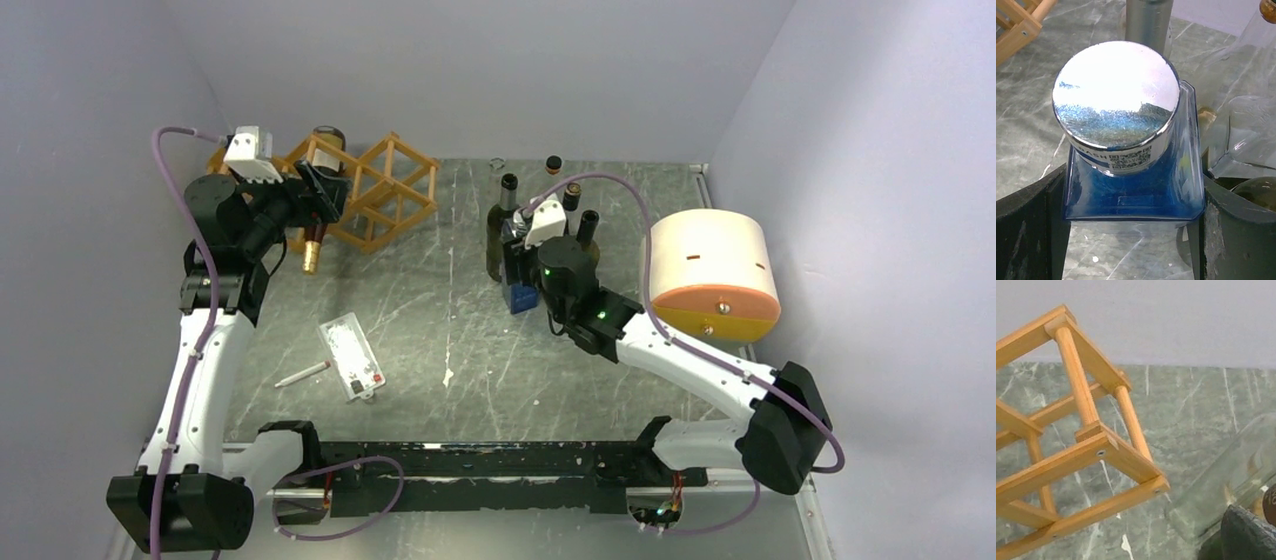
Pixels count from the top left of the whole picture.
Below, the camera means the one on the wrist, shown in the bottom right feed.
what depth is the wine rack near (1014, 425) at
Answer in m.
around 0.435 m
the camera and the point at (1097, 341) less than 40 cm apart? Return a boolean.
false
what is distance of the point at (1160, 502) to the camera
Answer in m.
around 0.576 m
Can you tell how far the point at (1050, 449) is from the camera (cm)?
around 56.3 cm
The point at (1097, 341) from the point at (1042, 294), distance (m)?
around 0.121 m
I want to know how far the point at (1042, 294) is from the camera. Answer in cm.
around 56.7 cm
